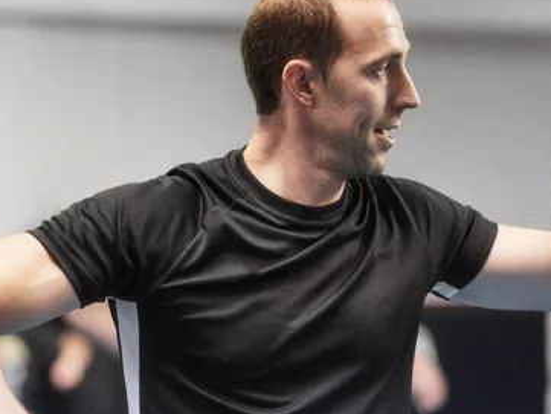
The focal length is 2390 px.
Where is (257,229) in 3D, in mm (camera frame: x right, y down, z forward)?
(-18, 23, 2387)

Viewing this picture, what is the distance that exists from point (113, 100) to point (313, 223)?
7550 millimetres

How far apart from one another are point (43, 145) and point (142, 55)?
654 millimetres

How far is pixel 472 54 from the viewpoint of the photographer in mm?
10973

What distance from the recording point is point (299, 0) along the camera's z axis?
242cm

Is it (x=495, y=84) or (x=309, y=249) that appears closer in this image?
(x=309, y=249)

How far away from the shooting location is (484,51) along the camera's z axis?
1103 centimetres

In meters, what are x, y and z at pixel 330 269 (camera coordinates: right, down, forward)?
(0.06, 0.06, 2.40)

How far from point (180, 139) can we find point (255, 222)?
7.73 meters

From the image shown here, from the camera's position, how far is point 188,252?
7.65 ft

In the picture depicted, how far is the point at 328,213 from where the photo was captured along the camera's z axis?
8.08ft

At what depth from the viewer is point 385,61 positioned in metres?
2.41

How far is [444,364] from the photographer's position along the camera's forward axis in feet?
30.5

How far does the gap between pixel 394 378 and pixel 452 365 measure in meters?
6.93

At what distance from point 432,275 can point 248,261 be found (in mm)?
240

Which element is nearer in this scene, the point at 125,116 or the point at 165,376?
the point at 165,376

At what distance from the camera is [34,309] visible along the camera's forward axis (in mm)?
2151

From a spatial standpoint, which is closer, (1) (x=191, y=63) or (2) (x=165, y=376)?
(2) (x=165, y=376)

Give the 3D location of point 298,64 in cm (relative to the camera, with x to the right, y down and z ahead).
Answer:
(2, -14, 242)

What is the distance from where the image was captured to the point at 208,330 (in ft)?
7.58

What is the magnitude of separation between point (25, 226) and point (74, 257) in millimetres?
7601
